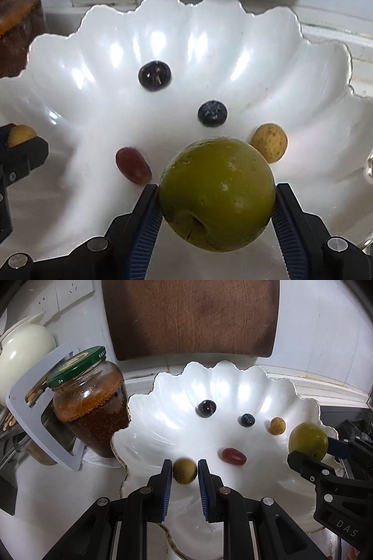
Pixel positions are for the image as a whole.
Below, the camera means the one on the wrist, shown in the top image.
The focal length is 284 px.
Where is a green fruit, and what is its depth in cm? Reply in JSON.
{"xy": [218, 194], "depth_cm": 9.7}
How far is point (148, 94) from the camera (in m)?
0.250
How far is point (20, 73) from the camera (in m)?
0.202
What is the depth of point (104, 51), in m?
0.248
